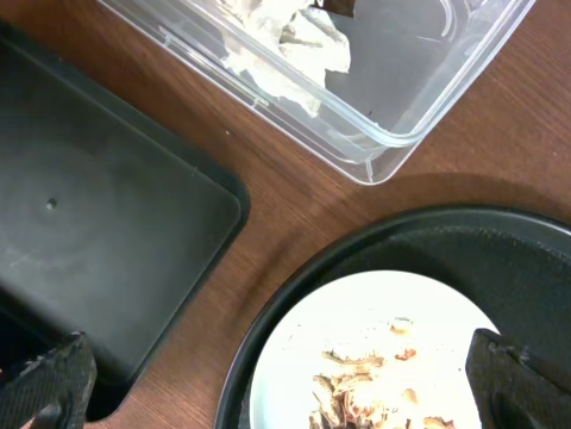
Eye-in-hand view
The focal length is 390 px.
> In this picture, how far from the camera is the spot at (127, 100)?
A: 187mm
B: 299mm
C: 769mm
D: 480mm
B
> The spot at (205, 364) and the spot at (471, 379): which is further from the camera?
A: the spot at (205, 364)
B: the spot at (471, 379)
A
> Estimate, in the real 3D scene, the distance from the spot at (274, 55) to the spot at (401, 238).
A: 100mm
B: 58mm
C: 172mm
C
> The spot at (274, 55) closer than 90mm to the lens?
A: No
B: Yes
A
> Distance between the spot at (471, 379) and the spot at (205, 364) please
A: 122mm
B: 228mm
C: 35mm
D: 66mm
B
> Tell me how far it is between the spot at (127, 100) and the spot at (214, 56).
A: 40mm
B: 76mm
C: 142mm
D: 21mm
B
> How far away from the viewer does the spot at (401, 238) sit?
A: 95mm
B: 166mm
C: 290mm
D: 506mm
C
